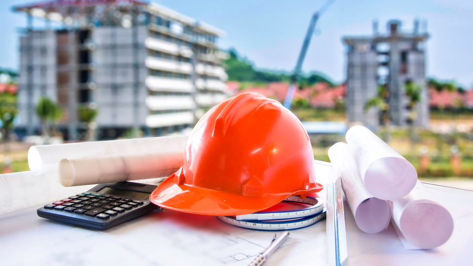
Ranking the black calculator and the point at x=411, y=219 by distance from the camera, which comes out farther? The black calculator
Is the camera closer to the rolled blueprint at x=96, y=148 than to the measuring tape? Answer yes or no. No
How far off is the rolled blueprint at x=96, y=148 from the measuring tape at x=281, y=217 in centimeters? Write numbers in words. Thirty-eight centimetres
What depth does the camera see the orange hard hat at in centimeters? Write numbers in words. Seventy centimetres
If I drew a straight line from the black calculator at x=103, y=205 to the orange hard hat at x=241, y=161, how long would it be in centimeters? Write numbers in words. Twenty-two centimetres
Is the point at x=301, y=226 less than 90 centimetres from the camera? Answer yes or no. Yes
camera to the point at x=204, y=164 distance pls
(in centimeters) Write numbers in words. Seventy-three centimetres
